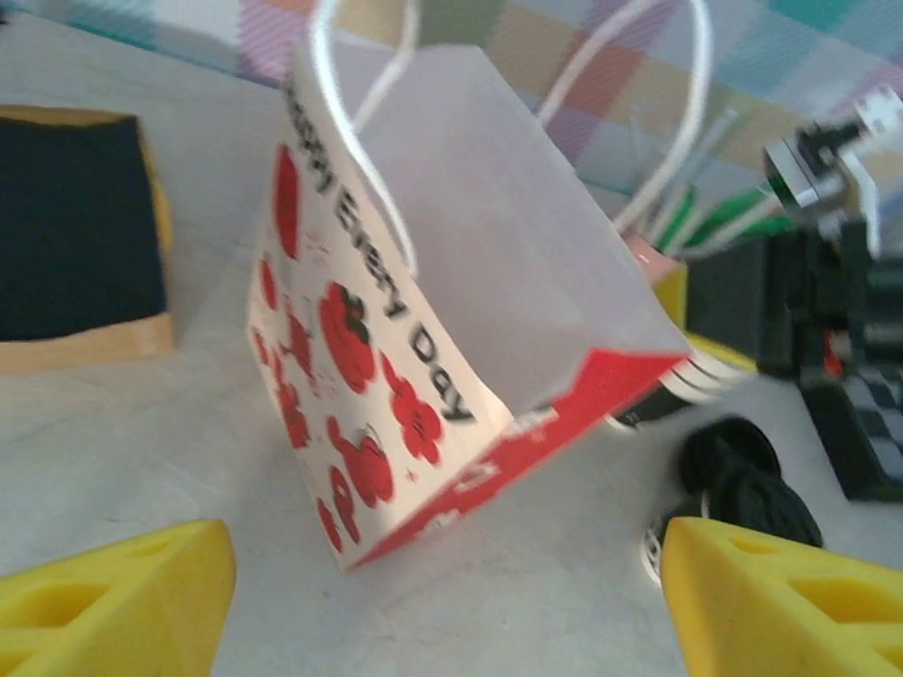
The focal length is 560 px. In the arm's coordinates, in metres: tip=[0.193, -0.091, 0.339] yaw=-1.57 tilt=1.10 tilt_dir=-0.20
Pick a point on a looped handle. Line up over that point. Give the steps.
Looped handle: at (364, 112)
Where the gripper would land: (258, 675)
Offset right in the image: about -0.013 m, ignoring height (the point only appears right of the landing spot because of the viewpoint)
Offset up in the image: about 0.228 m
Image right, in the arm's axes = (cos(yaw), sin(yaw)) = (cos(-1.57), sin(-1.57)) = (0.001, -1.000)
Image up, in the arm's axes = (-sin(yaw), cos(yaw)) = (1.000, 0.001)
Move = offset right * image right + offset up * image up = -0.013 * (0.001, -1.000) + 0.228 * (1.000, 0.001) = (0.228, 0.013) m
Target = tip + move = (0.193, -0.091) + (0.228, 0.013) = (0.421, -0.078) m
Distance to move = sqrt(0.228^2 + 0.013^2) = 0.228 m
Lined up before the move (within 0.02 m)? 0.228 >= 0.02, so no
